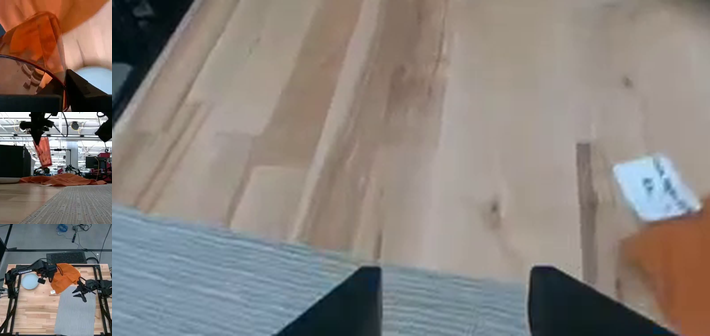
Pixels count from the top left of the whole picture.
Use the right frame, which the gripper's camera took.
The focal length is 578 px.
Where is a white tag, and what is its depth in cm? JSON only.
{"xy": [655, 189], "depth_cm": 34.3}
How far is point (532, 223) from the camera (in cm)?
34.3
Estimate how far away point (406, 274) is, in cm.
33.4
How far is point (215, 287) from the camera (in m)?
0.351
